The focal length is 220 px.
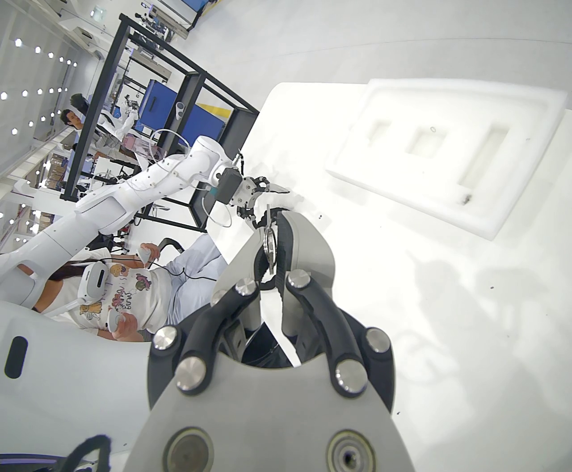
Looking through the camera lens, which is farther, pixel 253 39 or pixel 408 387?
pixel 253 39

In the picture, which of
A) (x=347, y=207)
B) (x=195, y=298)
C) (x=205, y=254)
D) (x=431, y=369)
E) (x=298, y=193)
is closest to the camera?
(x=431, y=369)

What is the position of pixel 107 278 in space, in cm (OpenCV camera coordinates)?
(-72.7, 22.2, 88.3)

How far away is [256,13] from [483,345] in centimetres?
367.4

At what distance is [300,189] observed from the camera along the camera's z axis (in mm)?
546

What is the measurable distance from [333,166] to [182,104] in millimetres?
1041

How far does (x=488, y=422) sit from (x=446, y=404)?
0.050 meters

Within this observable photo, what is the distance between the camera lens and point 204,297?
894mm

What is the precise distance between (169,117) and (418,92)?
4.248ft

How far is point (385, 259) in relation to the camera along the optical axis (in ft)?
1.207

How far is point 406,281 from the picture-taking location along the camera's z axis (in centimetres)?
33.7

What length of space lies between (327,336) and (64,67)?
24.634 feet

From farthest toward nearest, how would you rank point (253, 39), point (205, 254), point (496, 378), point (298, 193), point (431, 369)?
1. point (253, 39)
2. point (205, 254)
3. point (298, 193)
4. point (431, 369)
5. point (496, 378)

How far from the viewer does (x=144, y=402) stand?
1.256 feet

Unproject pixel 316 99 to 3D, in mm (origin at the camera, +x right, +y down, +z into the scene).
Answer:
(105, -347, 574)

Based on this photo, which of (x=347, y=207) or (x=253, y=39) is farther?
(x=253, y=39)

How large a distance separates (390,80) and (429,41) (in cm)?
102.3

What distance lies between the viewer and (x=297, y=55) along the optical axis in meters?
1.721

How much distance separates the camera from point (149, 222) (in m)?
3.583

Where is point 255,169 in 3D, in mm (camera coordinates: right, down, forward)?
(-75, -188, 706)

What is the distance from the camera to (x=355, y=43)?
130.6 centimetres

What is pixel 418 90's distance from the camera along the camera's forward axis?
1.150ft

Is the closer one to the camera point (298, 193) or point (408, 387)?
point (408, 387)
